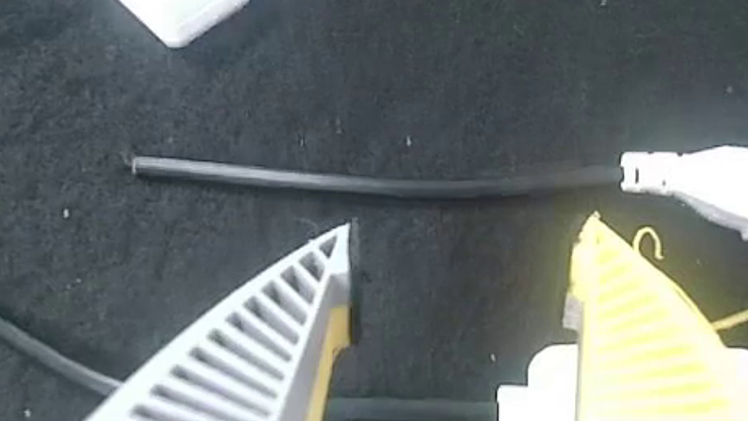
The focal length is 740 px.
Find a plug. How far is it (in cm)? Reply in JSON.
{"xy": [730, 183], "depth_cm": 19.1}
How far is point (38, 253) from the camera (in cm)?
18.7
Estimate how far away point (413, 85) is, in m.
0.214
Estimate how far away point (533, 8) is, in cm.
22.9
